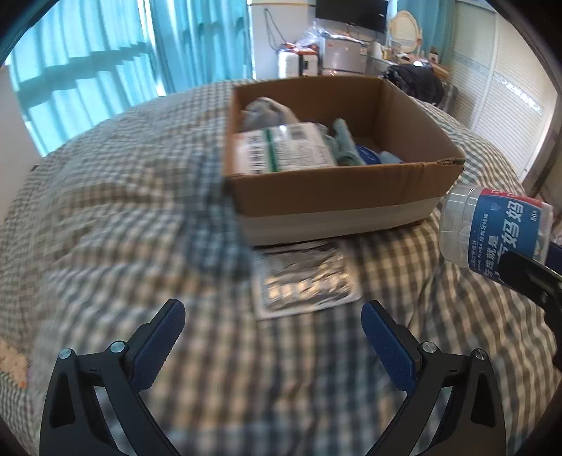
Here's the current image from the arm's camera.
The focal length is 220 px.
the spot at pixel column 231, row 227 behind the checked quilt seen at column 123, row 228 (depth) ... 53 millimetres.
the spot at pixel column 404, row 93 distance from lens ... 180 millimetres.
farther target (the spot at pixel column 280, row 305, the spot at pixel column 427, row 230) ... The spot at pixel column 427, row 230.
